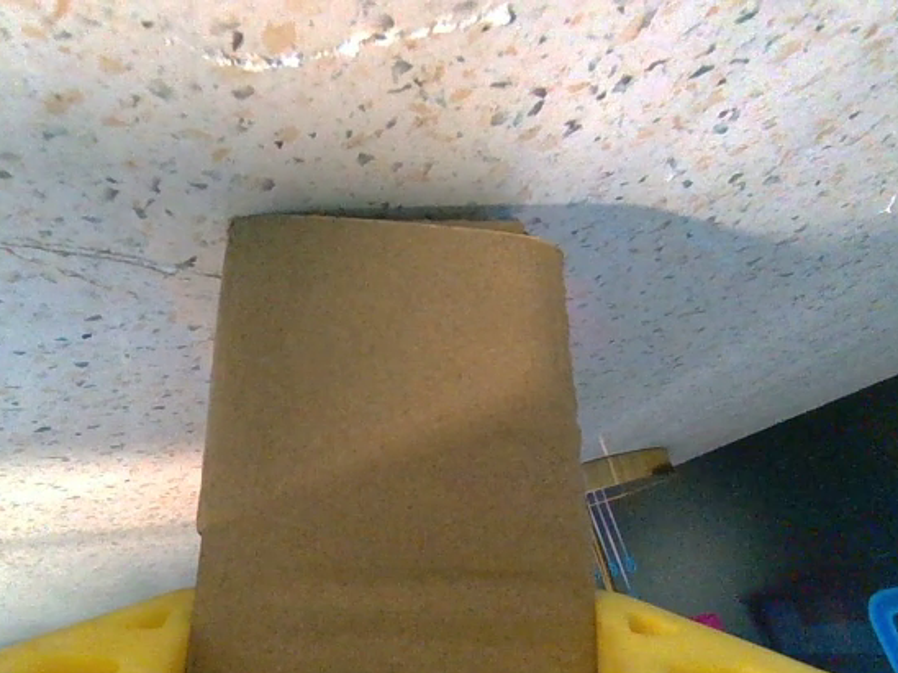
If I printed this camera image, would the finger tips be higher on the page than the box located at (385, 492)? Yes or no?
No.

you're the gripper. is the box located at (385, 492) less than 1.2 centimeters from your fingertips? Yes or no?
No.

